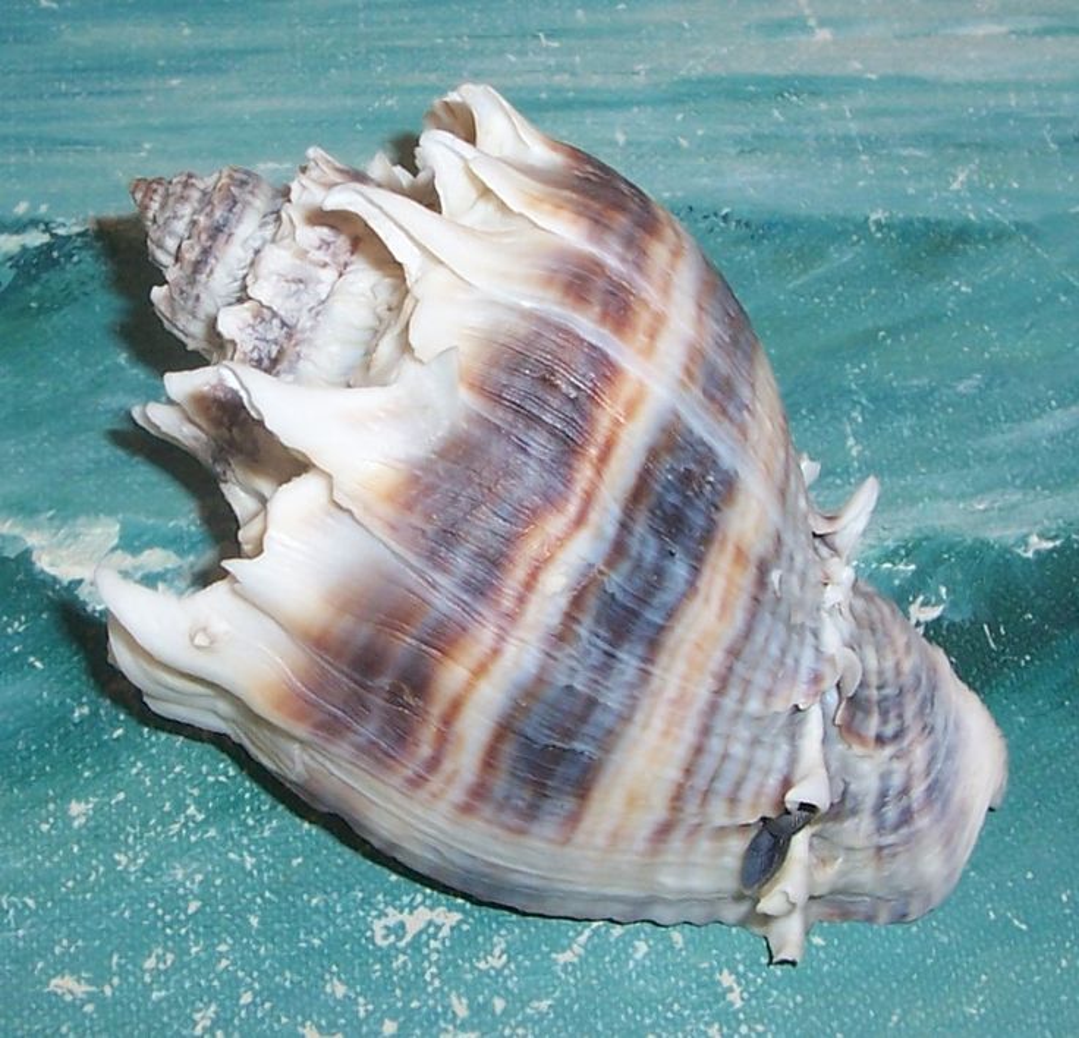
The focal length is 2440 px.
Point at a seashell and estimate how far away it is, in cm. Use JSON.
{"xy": [538, 554], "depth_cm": 24.0}
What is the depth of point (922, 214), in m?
0.326
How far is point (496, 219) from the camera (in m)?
0.253
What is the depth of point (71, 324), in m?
0.311
